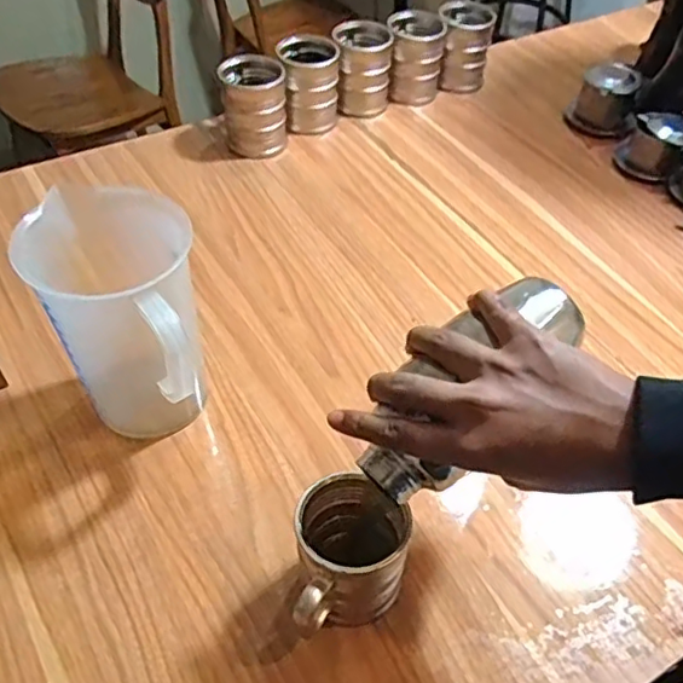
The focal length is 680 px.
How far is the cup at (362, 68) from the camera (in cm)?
87.6
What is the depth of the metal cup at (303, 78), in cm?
84.0
